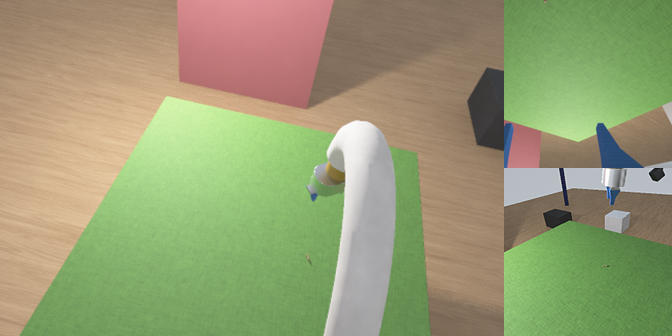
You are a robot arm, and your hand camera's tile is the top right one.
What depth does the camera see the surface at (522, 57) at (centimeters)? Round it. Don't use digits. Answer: Forty-one centimetres.
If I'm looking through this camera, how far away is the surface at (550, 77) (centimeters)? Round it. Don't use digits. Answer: Forty-eight centimetres.
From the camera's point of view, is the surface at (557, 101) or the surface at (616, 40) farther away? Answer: The surface at (557, 101).
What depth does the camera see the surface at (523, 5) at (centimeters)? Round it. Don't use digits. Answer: Thirty-one centimetres.
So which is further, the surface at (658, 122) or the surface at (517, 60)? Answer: The surface at (658, 122).
